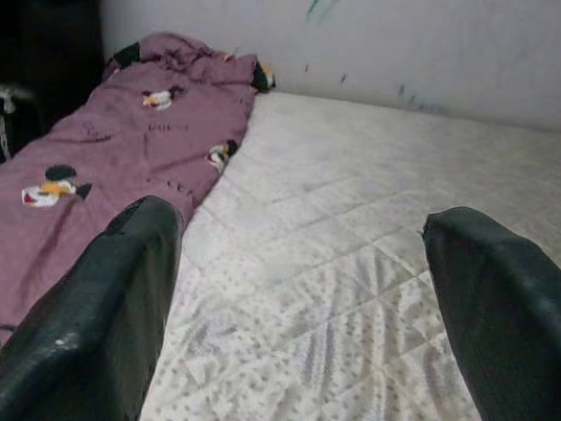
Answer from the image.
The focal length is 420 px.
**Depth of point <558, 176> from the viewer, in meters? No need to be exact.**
I'd say 1.03 meters.

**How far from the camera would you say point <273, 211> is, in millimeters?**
Its depth is about 780 millimeters.

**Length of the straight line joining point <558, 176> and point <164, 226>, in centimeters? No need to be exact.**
Roughly 117 centimeters.

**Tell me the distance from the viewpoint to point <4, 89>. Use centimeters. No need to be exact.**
107 centimeters, roughly.

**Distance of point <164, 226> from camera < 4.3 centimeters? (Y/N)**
N

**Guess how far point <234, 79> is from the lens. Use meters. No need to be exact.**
Looks like 1.19 meters.

